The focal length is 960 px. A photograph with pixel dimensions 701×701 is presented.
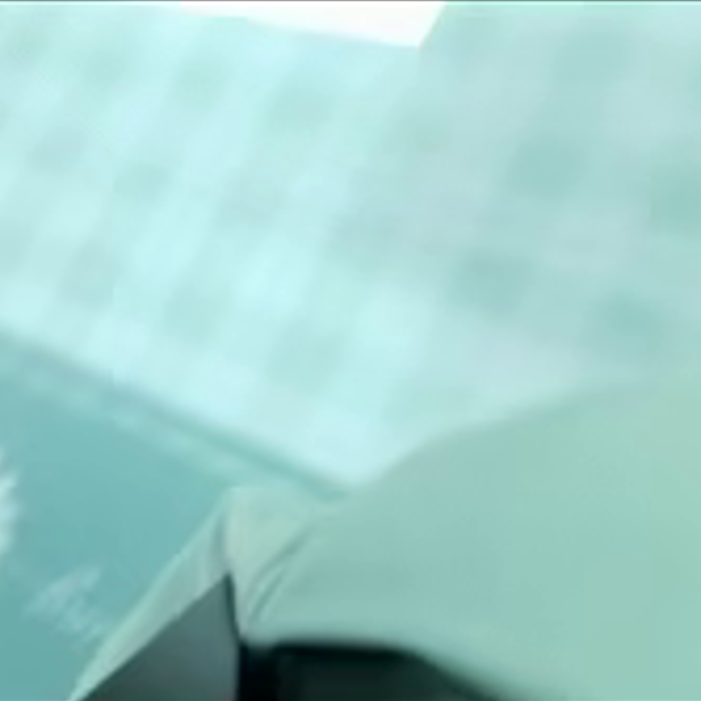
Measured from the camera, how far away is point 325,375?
475 mm

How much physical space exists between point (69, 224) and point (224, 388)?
0.140 metres

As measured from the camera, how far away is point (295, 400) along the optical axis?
473 millimetres

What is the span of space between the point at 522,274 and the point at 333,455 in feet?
0.411

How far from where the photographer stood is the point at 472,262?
481mm

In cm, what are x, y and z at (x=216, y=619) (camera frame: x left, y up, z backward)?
(2.2, -4.5, -15.9)

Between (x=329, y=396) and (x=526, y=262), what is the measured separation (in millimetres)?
114

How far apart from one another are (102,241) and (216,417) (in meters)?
0.126

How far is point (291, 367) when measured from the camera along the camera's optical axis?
1.572ft

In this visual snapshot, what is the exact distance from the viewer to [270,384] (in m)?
0.478

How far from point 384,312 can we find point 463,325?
0.129 ft

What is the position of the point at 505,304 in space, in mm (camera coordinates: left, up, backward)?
(-74, 22, -472)

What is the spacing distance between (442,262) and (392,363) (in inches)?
2.24

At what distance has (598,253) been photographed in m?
0.471

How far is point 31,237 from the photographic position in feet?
1.752

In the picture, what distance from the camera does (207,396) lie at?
481 mm

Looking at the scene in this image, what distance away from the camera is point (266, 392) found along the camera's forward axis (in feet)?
1.564

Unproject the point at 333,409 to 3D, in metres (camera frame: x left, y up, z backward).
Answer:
(0.008, -0.029, -0.469)
